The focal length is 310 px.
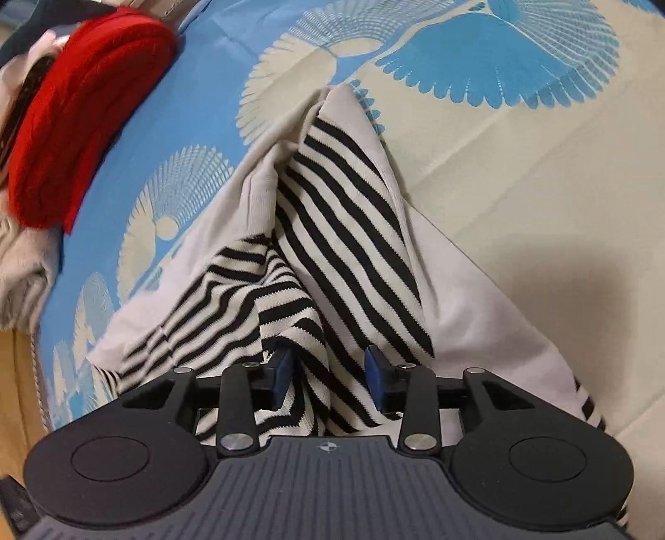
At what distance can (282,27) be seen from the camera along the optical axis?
31.1 centimetres

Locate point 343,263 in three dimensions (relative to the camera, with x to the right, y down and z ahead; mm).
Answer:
(11, -14, 210)

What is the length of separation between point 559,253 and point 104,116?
0.81 metres

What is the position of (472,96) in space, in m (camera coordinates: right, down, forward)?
(0.106, -0.137, 0.183)

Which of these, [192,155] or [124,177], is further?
[124,177]

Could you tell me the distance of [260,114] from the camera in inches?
11.55

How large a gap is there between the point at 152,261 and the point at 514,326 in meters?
0.39

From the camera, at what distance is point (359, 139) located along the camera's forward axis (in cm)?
21.0

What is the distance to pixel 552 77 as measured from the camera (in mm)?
150

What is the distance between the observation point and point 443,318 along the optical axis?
0.17 metres

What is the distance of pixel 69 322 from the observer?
0.57 meters

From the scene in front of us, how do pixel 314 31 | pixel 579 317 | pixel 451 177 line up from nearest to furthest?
pixel 579 317 < pixel 451 177 < pixel 314 31

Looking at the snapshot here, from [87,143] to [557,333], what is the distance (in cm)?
86.9

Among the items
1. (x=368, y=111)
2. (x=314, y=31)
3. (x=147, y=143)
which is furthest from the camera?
(x=147, y=143)

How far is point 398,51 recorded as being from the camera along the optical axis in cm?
21.9

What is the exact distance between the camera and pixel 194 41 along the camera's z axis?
46.3 cm

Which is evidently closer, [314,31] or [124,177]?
[314,31]

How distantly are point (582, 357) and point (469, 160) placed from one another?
142mm

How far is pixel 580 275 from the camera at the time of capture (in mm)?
140

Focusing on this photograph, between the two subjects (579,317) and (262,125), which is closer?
(579,317)

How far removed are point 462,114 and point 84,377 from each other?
2.382 ft

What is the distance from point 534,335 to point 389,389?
0.356 feet

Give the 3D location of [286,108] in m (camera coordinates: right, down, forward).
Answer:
(-0.040, -0.174, 0.276)
